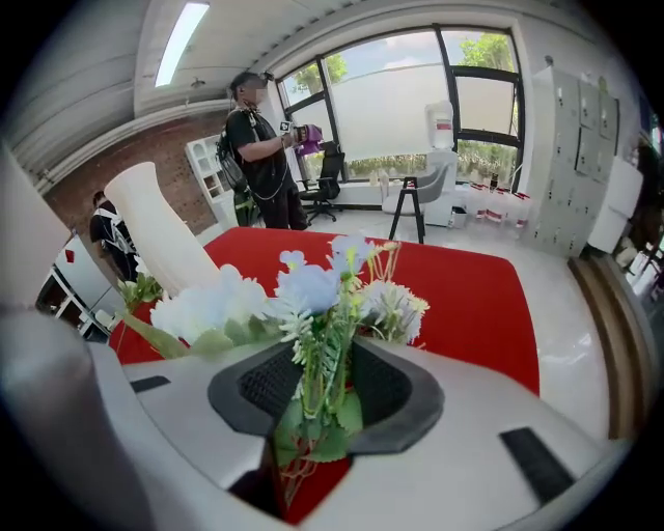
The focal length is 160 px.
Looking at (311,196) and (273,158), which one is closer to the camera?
(273,158)

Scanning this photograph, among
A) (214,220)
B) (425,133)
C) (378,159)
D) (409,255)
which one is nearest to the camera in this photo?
(409,255)

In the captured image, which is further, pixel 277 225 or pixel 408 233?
pixel 408 233

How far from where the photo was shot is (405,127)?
5.449ft

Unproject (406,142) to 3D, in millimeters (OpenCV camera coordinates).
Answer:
(1128, -1712, 1803)

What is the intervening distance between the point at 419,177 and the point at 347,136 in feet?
5.32

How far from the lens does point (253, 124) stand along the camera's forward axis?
0.73 m

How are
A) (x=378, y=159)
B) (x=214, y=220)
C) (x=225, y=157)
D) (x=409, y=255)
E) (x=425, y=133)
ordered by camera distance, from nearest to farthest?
(x=409, y=255) → (x=225, y=157) → (x=425, y=133) → (x=378, y=159) → (x=214, y=220)

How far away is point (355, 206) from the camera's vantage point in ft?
8.30

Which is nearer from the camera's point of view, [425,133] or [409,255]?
[409,255]

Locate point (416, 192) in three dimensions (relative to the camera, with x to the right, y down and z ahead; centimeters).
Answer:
(62.4, -48.6, 96.7)

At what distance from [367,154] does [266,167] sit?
6.570 ft

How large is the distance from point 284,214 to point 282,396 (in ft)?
3.88

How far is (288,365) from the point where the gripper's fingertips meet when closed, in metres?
0.04

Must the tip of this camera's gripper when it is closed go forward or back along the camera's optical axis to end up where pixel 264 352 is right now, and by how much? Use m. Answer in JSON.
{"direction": "back", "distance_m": 0.039}

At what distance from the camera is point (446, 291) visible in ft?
0.58

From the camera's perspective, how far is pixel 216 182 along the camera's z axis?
94.01 inches

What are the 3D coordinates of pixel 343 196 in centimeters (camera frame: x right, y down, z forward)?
(27.1, -108.8, 250.8)

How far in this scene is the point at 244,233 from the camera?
49.6 centimetres

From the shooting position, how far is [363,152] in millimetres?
2212

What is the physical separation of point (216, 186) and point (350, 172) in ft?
8.19

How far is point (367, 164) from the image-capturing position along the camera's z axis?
7.621 feet

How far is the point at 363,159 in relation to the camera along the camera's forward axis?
7.488 ft

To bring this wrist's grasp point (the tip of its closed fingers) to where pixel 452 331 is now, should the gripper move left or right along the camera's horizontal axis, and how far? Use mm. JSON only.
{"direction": "right", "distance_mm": 146}

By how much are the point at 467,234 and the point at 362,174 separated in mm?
1887

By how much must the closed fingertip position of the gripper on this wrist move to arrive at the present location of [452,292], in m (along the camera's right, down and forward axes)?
(0.172, -0.012, 0.067)

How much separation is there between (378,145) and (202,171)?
2974 mm
